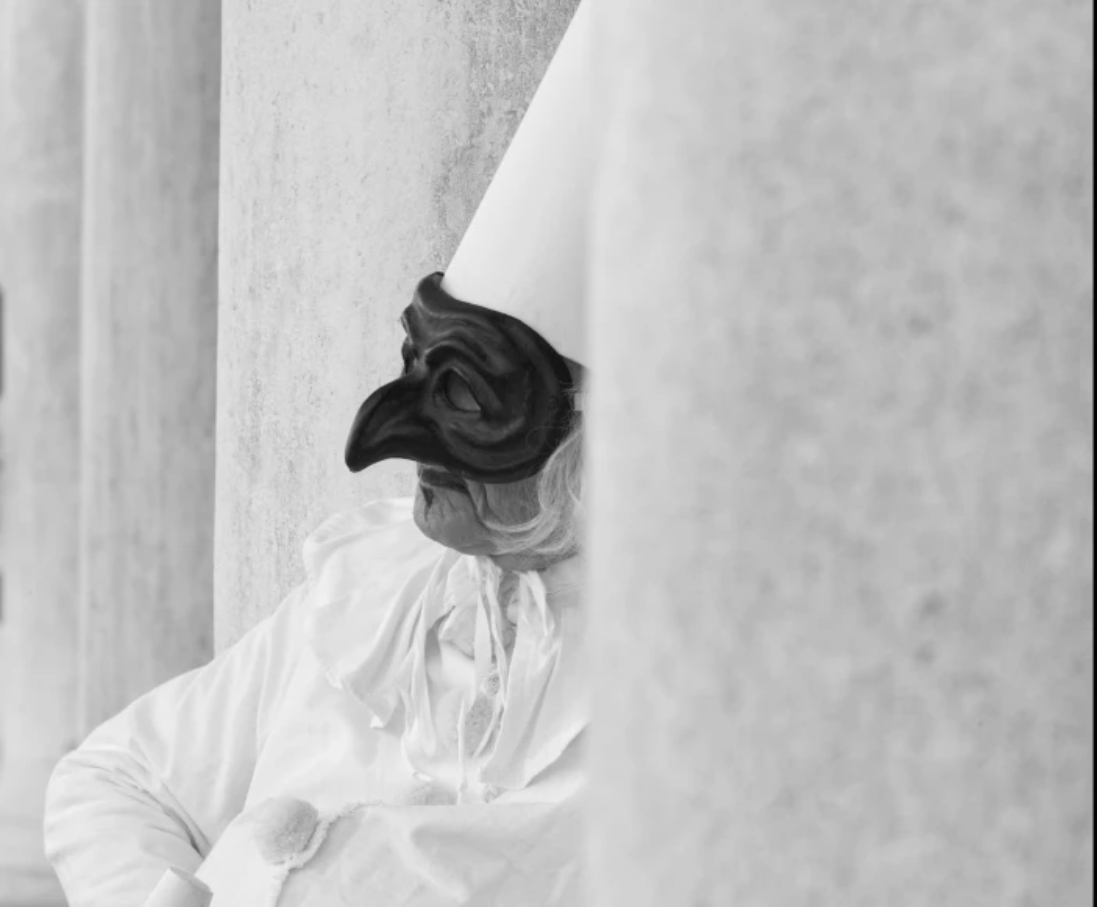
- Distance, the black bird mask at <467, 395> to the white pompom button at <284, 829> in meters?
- 0.38 m.
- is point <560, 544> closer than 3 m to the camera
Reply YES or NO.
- YES.
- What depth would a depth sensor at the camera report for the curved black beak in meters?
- 1.94 m.
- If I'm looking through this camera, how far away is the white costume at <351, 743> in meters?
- 2.08 m.
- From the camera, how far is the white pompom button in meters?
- 1.84 m.
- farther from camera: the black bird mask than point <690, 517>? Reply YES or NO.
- YES.
